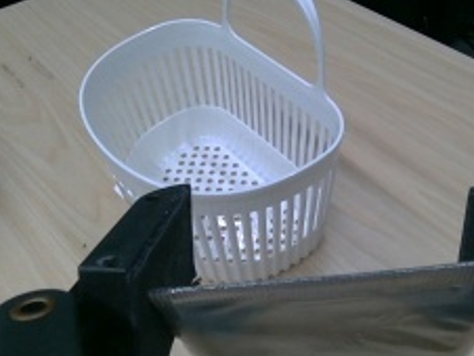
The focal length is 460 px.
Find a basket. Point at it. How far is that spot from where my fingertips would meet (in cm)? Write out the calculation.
Where the fingertips would meet: at (318, 208), depth ~ 11.2 cm
Basket: at (204, 118), depth ~ 35.9 cm
Ahead = object depth - fingertip depth = 35.9 - 11.2 = 24.7 cm
Right of the fingertips ~ -7.0 cm
Down from the fingertips ~ -5.7 cm
Straight-line distance = sqrt(ahead**2 + right**2 + down**2) = sqrt(24.7**2 + (-7.0)**2 + (-5.7)**2) = 26.3 cm
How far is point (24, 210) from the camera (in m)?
0.331
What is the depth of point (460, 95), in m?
0.411
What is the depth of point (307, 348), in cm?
7.7
